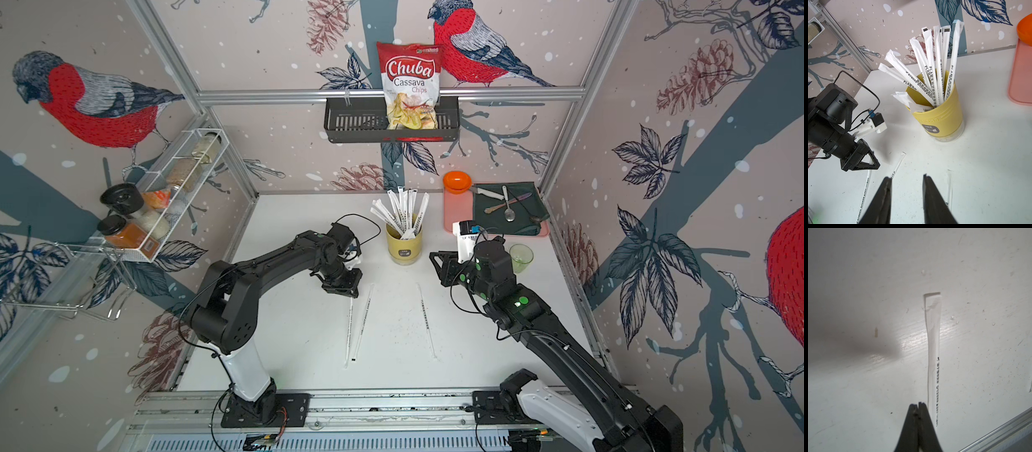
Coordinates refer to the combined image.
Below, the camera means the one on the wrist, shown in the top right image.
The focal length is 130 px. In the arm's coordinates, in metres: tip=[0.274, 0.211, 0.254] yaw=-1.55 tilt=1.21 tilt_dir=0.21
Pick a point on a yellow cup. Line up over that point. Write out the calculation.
Yellow cup: at (942, 116)
Going straight down, the gripper lands at: (958, 209)
Gap right in the picture ≈ 0.023 m, ignoring height (the point only appears left of the landing spot because of the viewpoint)
Gap up in the picture ≈ 0.134 m
Picture right, in the arm's axes = (cos(yaw), sin(yaw)) = (cos(-1.55), sin(-1.55)) = (0.021, -1.000)
Picture up, in the arm's axes = (-sin(yaw), cos(yaw)) = (1.000, 0.021)
Move = gap right · picture right + gap up · picture up = 0.023 · (0.021, -1.000) + 0.134 · (1.000, 0.021) = (0.134, -0.020) m
Target = tip + move = (0.274, 0.211) + (0.134, -0.020) = (0.408, 0.191) m
Distance to move = √(0.134² + (-0.020)²) = 0.135 m
Lined up to begin with (within 0.02 m)? 0.135 ≥ 0.02, so no
